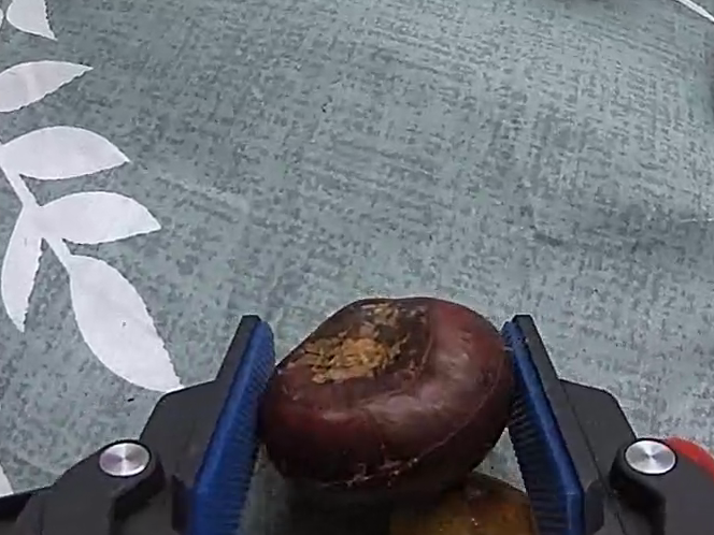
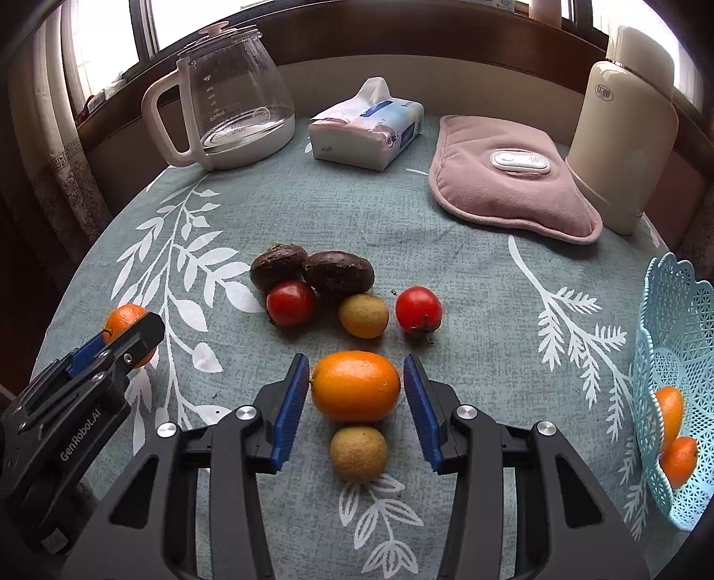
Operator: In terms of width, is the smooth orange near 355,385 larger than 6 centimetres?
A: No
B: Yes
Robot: A
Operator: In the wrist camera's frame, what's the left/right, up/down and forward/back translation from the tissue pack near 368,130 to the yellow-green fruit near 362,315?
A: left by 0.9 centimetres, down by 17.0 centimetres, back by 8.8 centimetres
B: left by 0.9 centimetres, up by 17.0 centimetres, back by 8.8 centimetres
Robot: A
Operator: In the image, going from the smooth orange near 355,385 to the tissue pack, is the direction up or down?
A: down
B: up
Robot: B
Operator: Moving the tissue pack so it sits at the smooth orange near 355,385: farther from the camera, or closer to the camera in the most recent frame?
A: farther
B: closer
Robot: B
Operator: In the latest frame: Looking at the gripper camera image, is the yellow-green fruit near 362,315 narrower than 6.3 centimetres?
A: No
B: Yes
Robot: B
